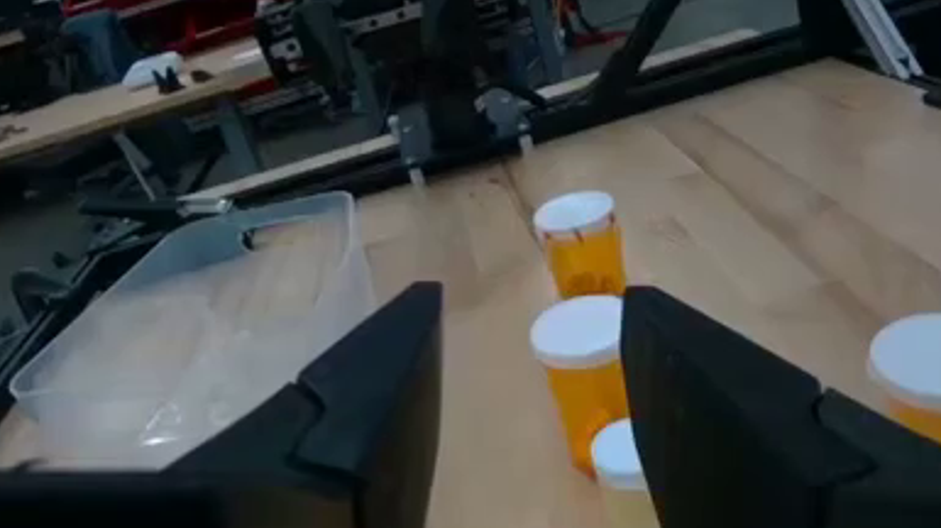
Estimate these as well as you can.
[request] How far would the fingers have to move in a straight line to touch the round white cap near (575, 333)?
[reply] About 9.0 in straight-line.
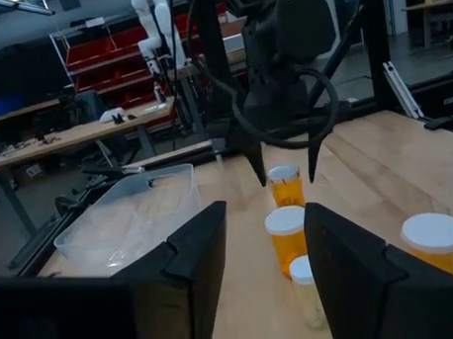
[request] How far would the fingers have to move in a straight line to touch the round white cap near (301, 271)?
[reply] About 7.0 in straight-line.
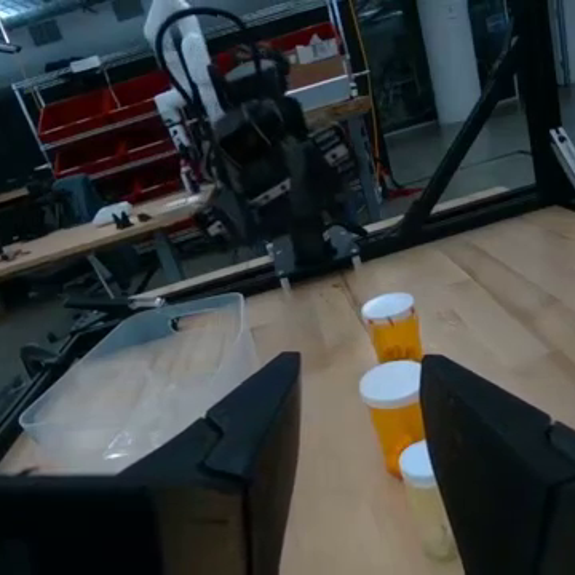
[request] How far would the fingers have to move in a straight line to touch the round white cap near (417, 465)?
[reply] About 7.0 in straight-line.
